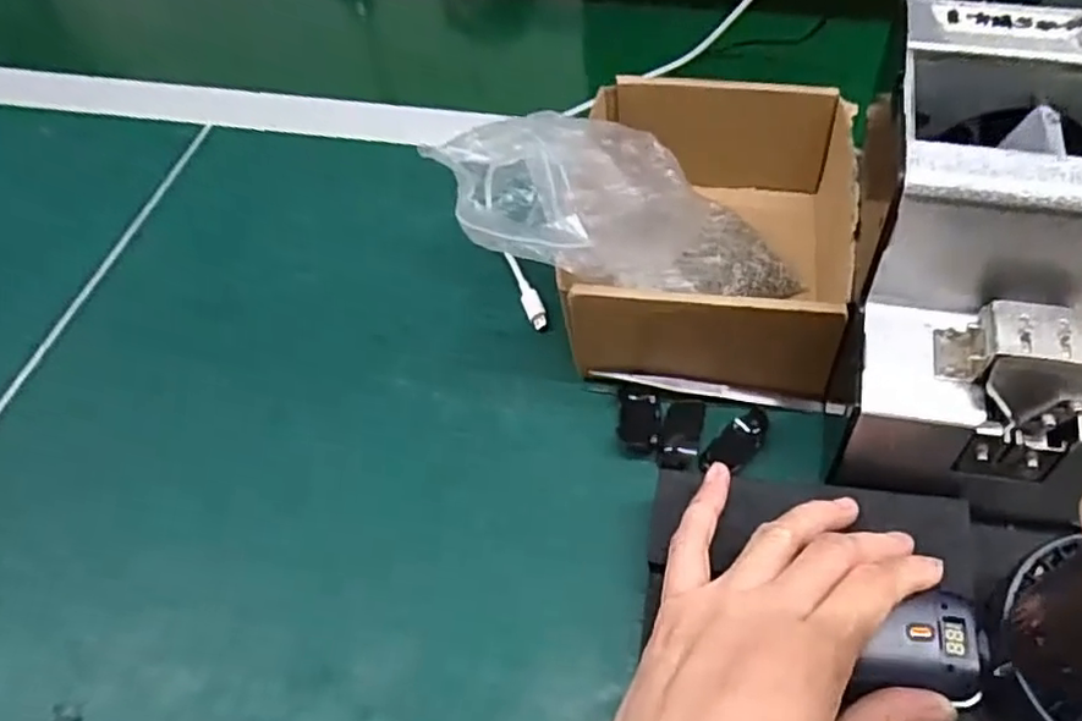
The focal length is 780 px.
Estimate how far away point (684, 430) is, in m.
0.391
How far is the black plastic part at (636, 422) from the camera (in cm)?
39.7
